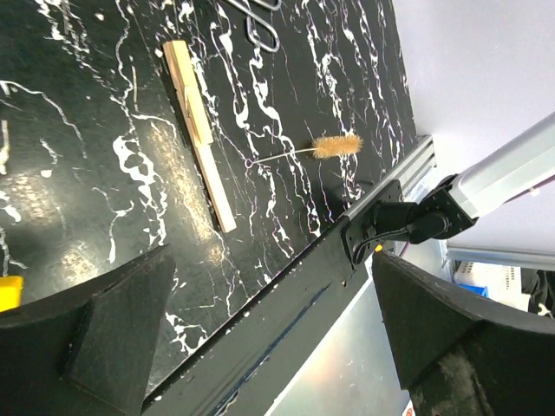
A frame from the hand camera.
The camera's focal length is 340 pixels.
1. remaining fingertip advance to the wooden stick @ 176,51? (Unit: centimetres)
20
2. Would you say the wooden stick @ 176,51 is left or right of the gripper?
left
